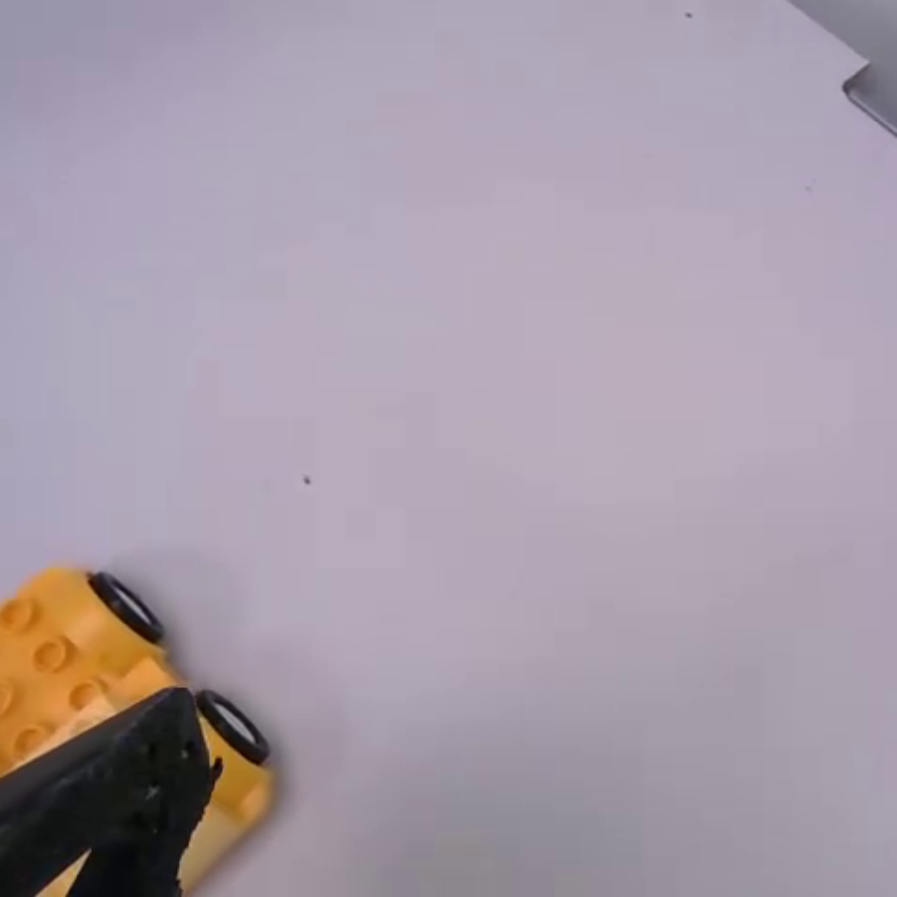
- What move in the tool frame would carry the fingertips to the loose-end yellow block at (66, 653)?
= 13.3 cm to the left, 6.0 cm down, 8.2 cm forward
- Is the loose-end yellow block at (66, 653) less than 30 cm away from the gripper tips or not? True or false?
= true
